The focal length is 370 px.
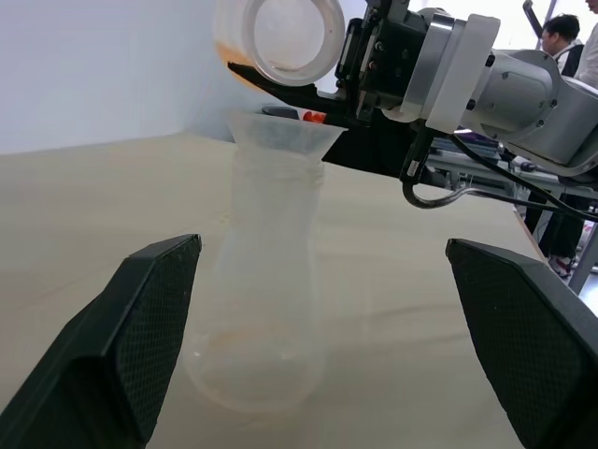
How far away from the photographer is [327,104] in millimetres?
223

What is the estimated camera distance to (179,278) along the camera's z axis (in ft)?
0.28

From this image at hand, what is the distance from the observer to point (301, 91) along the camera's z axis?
215mm

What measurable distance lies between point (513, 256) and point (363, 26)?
0.17 meters

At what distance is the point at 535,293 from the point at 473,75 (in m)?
0.15

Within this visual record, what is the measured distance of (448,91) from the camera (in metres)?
0.19

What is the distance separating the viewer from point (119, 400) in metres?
0.06

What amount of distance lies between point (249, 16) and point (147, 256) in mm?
150

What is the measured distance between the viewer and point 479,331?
0.08 metres

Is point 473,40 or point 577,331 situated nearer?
point 577,331

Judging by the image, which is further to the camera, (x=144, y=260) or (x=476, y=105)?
(x=476, y=105)

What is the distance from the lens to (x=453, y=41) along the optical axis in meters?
0.18

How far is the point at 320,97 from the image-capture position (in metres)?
0.22

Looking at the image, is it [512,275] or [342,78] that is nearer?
[512,275]

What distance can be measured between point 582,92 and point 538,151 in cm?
4.0

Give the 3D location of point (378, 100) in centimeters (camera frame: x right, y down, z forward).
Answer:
(4.5, -7.1, 20.9)

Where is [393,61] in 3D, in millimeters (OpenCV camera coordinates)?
(50, -88, 195)
